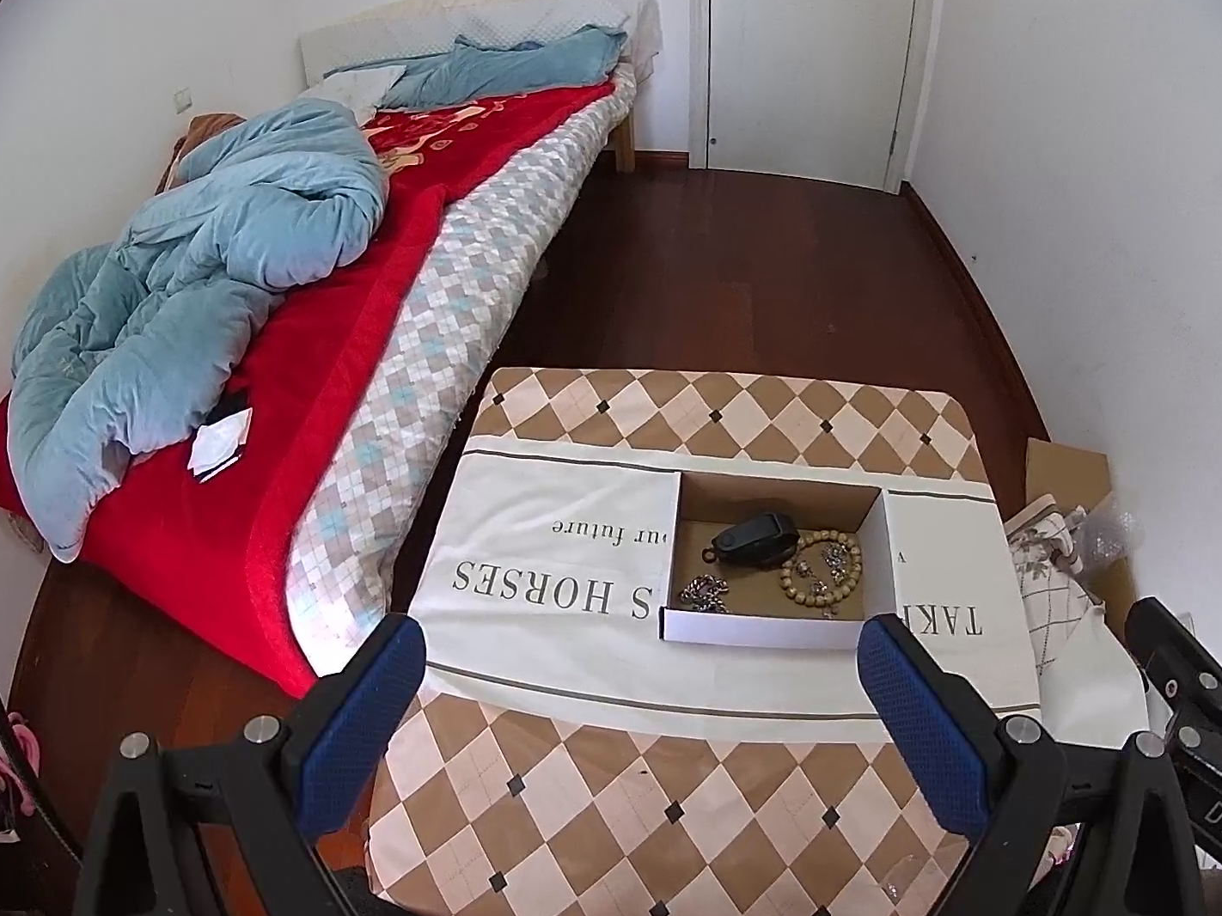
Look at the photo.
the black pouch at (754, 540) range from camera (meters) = 0.411
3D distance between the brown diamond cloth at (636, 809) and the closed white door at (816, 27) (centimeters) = 229.3
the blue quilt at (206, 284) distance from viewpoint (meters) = 0.578
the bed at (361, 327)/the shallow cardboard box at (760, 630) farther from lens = bed
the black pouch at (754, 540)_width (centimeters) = 7.2
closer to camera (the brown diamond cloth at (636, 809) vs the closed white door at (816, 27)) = brown diamond cloth
